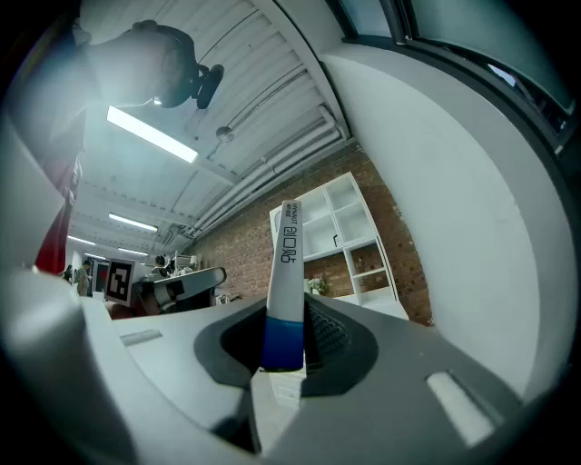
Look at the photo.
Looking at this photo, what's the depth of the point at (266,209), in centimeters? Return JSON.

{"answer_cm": 222.2}

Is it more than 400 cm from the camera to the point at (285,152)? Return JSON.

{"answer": false}

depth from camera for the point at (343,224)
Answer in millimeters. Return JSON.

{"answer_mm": 1385}

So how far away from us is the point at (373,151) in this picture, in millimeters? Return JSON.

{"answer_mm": 1175}

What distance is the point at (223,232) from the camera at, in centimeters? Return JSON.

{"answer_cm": 283.7}

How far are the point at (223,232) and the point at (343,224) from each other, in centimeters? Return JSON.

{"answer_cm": 249.6}

